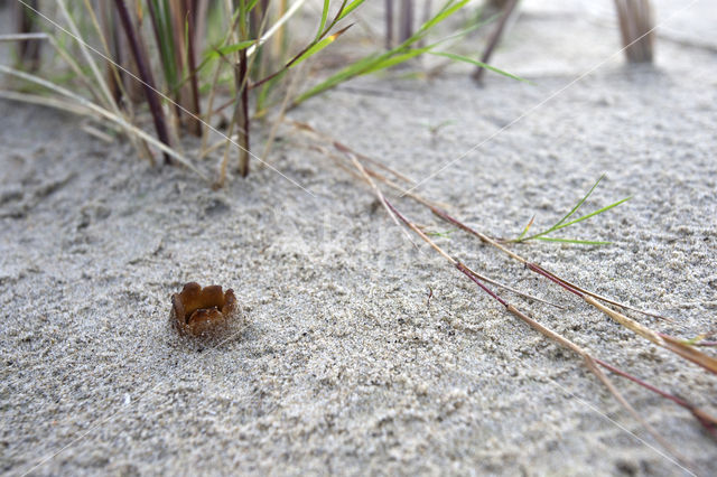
Prompt: How wide is the fungus cup from the gripper's point of view, in metres?
Response: 0.021 m

Prompt: How far is the fungus cup at (203, 309) away from the dry straw stem at (545, 333), in metres?
Response: 0.110 m

